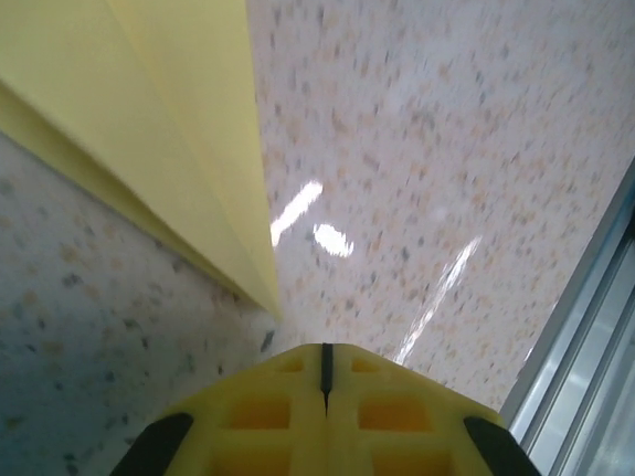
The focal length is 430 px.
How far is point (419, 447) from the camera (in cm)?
5.7
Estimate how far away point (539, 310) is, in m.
0.171
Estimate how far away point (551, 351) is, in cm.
17.8
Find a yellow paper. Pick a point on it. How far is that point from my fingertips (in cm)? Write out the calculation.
Where the fingertips would meet: pixel (327, 368), depth ≈ 9.3 cm
Yellow paper: pixel (112, 64), depth ≈ 7.9 cm
Ahead = object depth - fingertip depth = 7.9 - 9.3 = -1.4 cm
Right of the fingertips ≈ -4.0 cm
Down from the fingertips ≈ -6.1 cm
Straight-line distance = sqrt(ahead^2 + right^2 + down^2) = sqrt((-1.4)^2 + (-4.0)^2 + (-6.1)^2) = 7.4 cm
